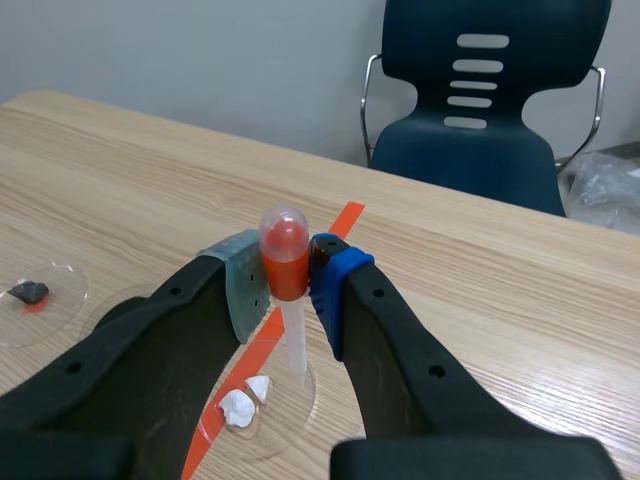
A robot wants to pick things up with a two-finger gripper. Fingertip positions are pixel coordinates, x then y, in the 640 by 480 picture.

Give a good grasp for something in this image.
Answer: [[0, 316], [63, 276]]

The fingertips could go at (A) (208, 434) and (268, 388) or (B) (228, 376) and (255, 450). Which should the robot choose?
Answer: B

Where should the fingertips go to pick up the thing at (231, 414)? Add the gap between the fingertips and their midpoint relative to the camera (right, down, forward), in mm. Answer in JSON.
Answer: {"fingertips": [[227, 386], [256, 437]], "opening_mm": 46, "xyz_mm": [-63, 128, 288]}

